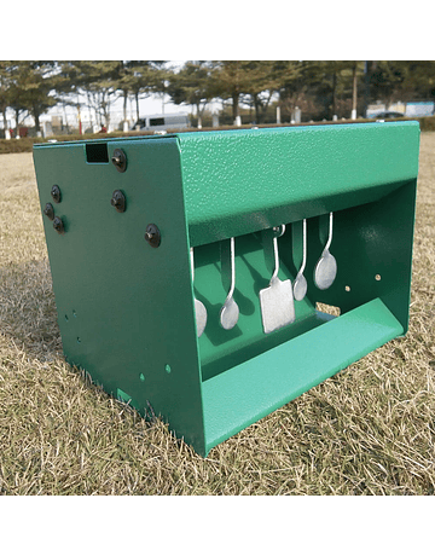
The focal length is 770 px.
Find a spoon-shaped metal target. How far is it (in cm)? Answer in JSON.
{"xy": [277, 297], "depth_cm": 83.2}
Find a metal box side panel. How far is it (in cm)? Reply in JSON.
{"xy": [126, 278], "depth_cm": 69.4}
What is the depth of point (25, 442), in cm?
70.9
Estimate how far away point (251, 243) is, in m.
0.879
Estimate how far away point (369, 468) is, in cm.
67.4
